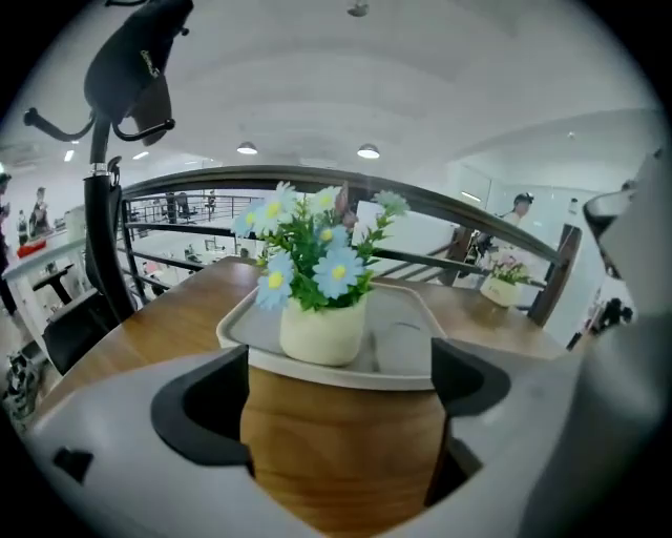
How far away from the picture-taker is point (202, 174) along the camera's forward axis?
425 mm

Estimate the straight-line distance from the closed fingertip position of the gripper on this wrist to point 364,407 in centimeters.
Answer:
9.3

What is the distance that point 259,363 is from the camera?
149 millimetres

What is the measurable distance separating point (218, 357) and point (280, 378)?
108 millimetres

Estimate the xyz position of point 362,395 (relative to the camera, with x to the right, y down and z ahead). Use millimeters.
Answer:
(27, 137, 143)

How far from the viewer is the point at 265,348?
164mm

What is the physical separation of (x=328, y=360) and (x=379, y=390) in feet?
0.227

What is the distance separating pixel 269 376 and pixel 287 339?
0.047 meters

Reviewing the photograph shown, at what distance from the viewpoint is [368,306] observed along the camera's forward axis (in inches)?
11.25

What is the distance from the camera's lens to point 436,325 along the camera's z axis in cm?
23.4

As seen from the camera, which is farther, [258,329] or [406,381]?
[258,329]

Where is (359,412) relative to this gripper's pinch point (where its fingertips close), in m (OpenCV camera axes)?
(0.014, 0.090, 0.015)

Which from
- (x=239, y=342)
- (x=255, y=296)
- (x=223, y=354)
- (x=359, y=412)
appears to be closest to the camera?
(x=223, y=354)

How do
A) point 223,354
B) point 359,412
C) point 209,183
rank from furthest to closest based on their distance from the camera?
point 209,183, point 359,412, point 223,354

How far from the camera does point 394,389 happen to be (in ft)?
0.487

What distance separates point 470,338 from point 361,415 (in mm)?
264

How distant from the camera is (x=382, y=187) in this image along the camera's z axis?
1.443ft

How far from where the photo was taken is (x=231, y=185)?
451 millimetres

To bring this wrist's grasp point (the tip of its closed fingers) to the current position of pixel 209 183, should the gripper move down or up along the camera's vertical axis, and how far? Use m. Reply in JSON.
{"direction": "up", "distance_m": 0.367}

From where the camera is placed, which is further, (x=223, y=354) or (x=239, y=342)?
(x=239, y=342)

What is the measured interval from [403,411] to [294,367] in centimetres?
12.7

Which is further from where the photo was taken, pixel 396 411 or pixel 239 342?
pixel 239 342

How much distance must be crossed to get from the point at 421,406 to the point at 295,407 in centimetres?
13.6

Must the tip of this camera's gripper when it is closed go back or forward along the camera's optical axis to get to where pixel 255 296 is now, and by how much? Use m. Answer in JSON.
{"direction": "forward", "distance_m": 0.136}

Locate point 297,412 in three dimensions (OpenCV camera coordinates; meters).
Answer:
(-0.038, 0.136, 0.117)

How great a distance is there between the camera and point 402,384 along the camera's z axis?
0.478ft

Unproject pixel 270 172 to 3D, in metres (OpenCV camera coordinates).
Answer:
(-0.210, -0.302, 0.429)
